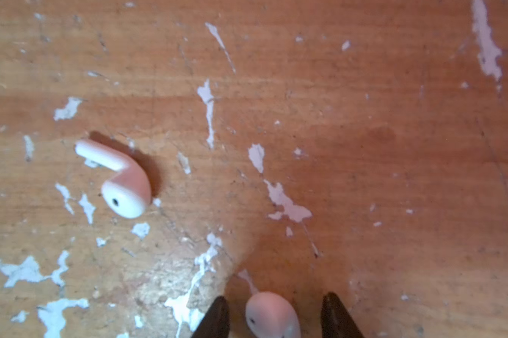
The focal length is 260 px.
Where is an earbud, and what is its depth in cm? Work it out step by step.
Pixel: (126, 189)
Edge pixels: (98, 142), (141, 214)
Apparent size = √((141 - 98)² + (214 - 142)²) = 84 px
Physical size ≈ 3.1 cm
Distance from the camera = focal length × physical size / apparent size = 260 × 3.1 / 84 = 9.6 cm
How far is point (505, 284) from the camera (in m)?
0.096
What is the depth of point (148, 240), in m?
0.098
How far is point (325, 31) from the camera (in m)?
0.092
